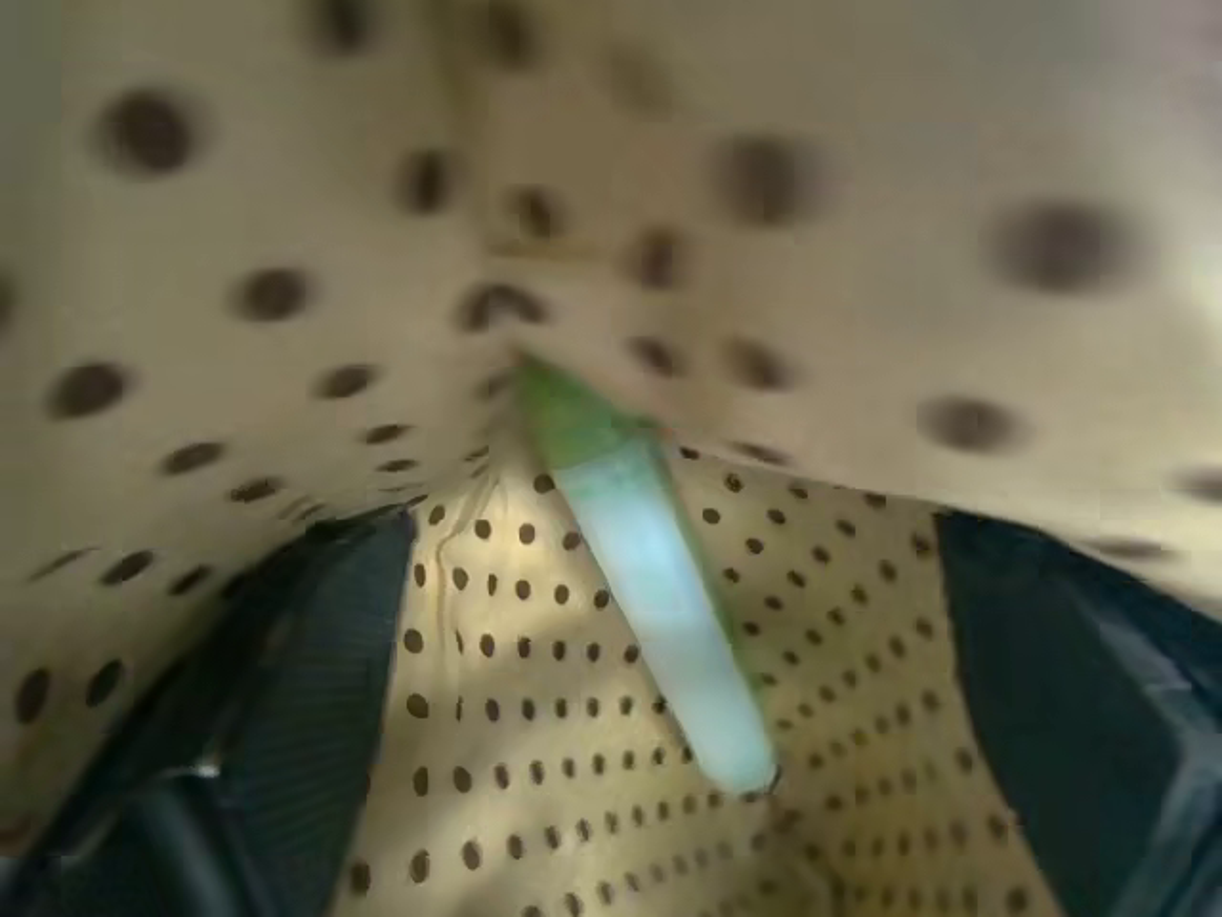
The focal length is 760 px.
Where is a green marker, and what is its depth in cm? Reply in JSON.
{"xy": [650, 575], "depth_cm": 12.5}
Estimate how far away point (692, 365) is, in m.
0.066
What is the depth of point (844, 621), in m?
0.131
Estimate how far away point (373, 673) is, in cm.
8.7
